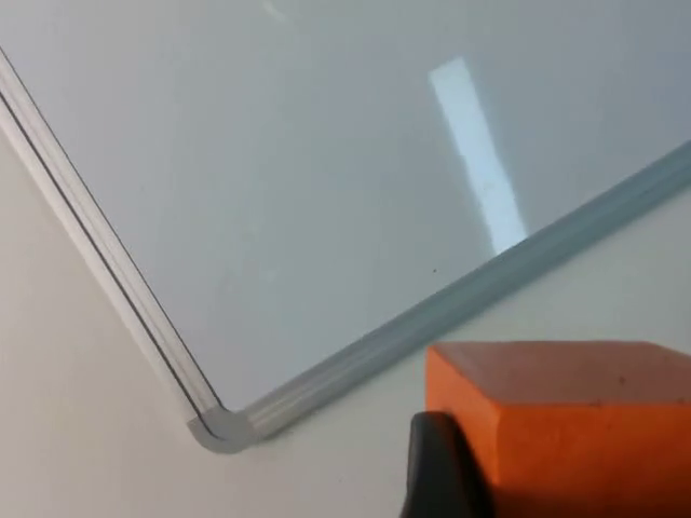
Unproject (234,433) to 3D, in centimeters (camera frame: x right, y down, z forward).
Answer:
(-5.3, 7.4, 30.4)

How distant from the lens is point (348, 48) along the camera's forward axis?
0.31 m

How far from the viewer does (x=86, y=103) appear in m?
0.30

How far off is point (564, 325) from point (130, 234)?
0.21 meters

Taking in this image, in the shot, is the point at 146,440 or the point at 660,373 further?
the point at 146,440

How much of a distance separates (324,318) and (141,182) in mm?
104

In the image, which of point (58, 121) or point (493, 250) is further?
point (493, 250)

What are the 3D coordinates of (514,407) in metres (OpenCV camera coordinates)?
(0.024, 0.020, 0.096)

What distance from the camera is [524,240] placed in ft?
1.08

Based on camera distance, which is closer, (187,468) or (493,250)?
(187,468)

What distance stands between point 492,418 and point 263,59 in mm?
250

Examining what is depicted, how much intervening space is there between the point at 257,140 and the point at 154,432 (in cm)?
14.1

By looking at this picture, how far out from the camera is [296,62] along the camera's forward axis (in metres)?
0.31

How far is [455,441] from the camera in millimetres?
101

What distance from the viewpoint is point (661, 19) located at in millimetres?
333

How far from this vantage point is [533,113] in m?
0.33

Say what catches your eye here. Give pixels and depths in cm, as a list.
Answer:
- counter [76,410]: 29.6 cm
- orange cube [561,433]: 9.4 cm
- whiteboard [325,162]: 31.3 cm

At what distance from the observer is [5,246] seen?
0.961 ft
